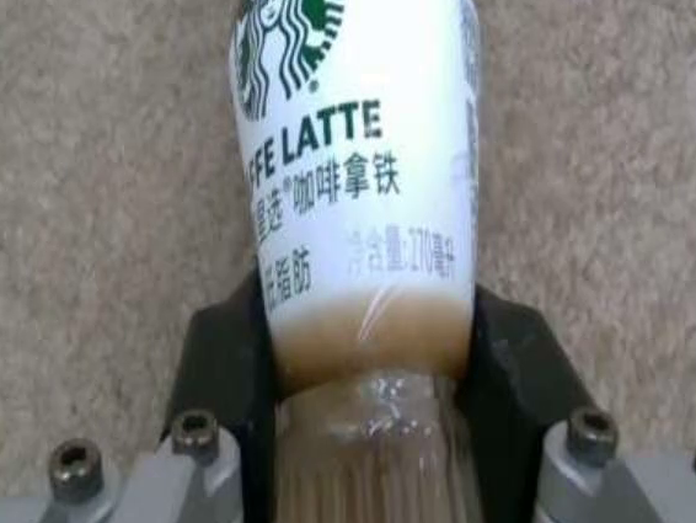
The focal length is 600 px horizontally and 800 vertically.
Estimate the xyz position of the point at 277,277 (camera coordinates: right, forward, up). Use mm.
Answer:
(-13, 110, -2)

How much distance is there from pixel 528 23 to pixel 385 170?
8.5 centimetres

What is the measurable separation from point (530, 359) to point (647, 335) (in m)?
0.069

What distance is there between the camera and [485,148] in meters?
0.157

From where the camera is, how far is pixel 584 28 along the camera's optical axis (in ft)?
0.559

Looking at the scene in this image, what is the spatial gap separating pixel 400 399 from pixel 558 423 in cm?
2.6

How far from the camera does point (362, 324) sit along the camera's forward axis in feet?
0.343

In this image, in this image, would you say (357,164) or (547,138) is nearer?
(357,164)

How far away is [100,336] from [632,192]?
0.136 meters

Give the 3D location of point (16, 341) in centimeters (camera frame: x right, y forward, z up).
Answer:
(-7.2, 12.5, -1.3)

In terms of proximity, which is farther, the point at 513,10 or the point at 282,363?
the point at 513,10

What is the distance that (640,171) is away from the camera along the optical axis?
16.6cm

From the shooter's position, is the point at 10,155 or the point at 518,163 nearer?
the point at 10,155

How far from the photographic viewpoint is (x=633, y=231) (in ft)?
0.532

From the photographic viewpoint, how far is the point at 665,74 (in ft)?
0.568

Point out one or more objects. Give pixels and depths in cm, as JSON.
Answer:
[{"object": "bottle", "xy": [357, 150], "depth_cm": 10.1}]

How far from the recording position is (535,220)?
15.7 centimetres

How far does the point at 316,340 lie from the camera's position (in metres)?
0.106
